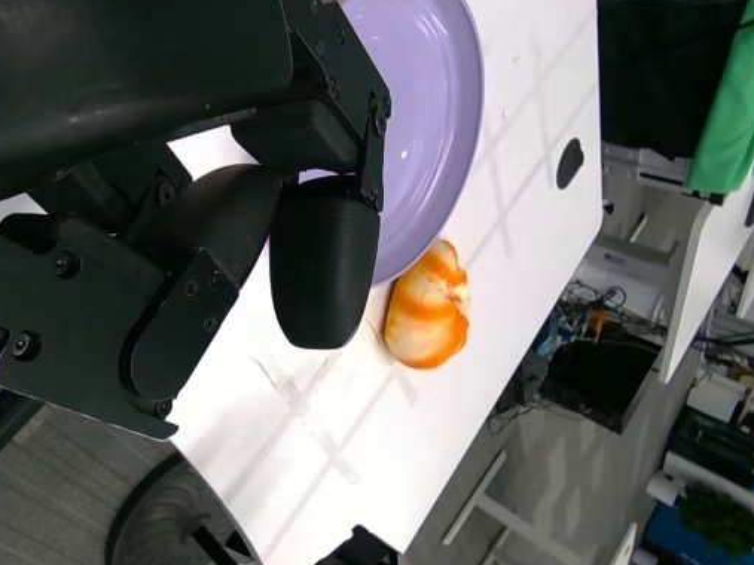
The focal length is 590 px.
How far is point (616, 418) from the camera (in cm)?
299.5
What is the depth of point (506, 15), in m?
0.483
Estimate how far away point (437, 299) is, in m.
0.469
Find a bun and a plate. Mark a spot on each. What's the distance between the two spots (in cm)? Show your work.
Bun: pixel (429, 311), depth: about 46.6 cm
Plate: pixel (429, 85), depth: about 42.1 cm
Gap across the image: about 16.7 cm
Depth gap = 46.6 - 42.1 = 4.5 cm
Total distance = sqrt(gap across the image^2 + depth gap^2) = sqrt(16.7^2 + 4.5^2) = 17.3 cm
